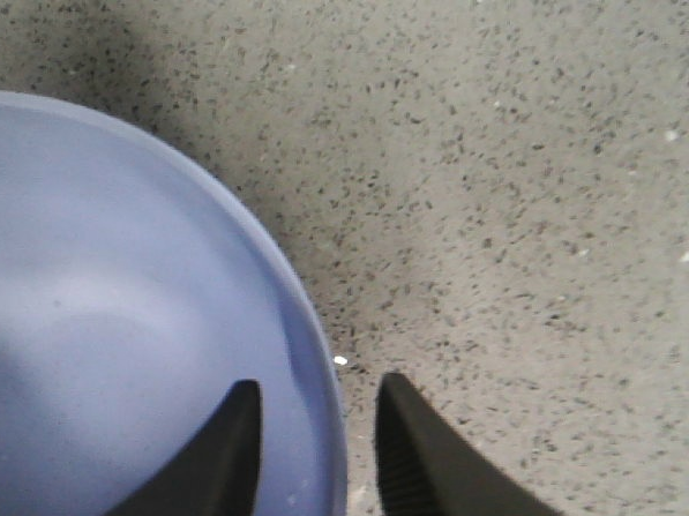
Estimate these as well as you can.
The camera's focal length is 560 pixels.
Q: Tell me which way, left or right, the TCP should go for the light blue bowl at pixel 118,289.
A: Left, I think.
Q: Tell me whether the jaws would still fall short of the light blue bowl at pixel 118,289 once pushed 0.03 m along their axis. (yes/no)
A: yes
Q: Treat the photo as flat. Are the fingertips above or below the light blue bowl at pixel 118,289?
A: The fingertips appear below the light blue bowl at pixel 118,289 in the photo.
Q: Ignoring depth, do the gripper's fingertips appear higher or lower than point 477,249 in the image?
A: In the image, the gripper's fingertips appear lower than point 477,249.
